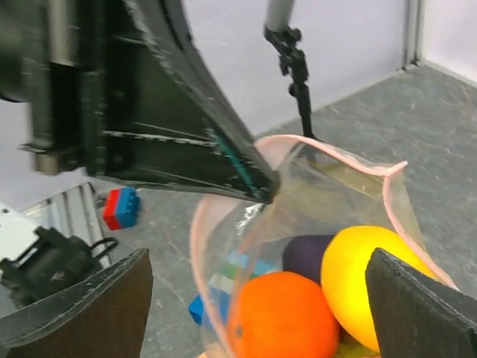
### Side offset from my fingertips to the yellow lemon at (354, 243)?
Roughly 2.1 in right for the yellow lemon at (354, 243).

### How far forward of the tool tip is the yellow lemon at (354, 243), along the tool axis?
2.2 in from the fingertips.

